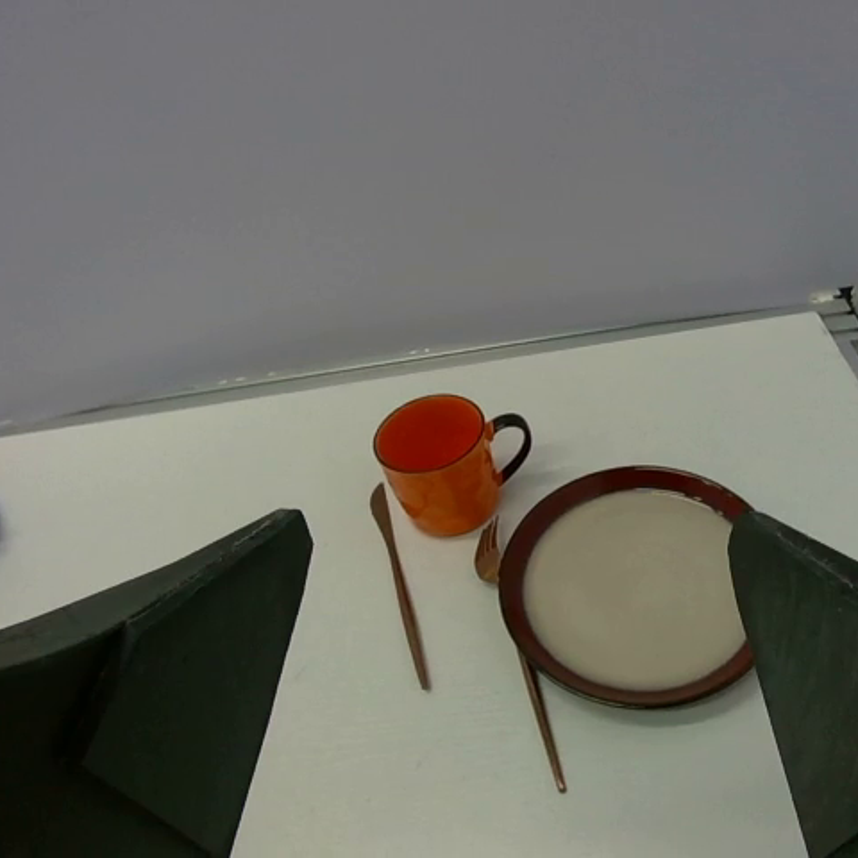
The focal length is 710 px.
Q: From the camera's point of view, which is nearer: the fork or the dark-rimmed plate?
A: dark-rimmed plate
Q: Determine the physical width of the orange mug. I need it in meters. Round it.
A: 0.11
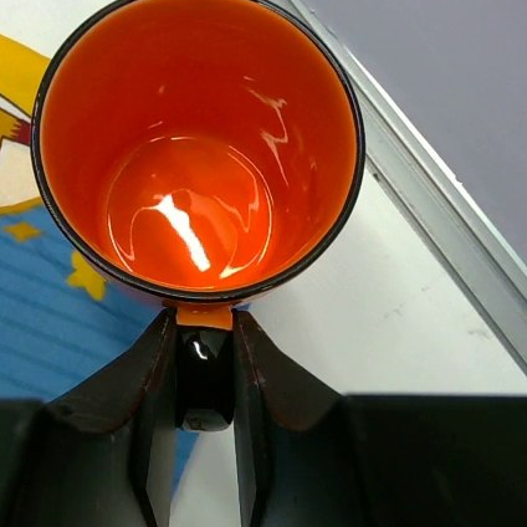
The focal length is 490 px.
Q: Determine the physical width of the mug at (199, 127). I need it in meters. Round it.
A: 0.08
